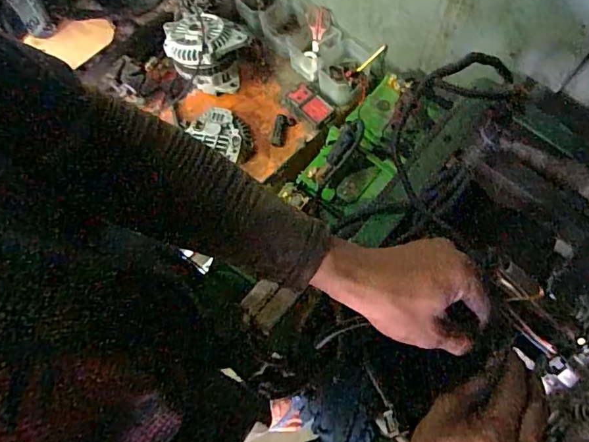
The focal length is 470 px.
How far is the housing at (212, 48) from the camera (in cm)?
101.6
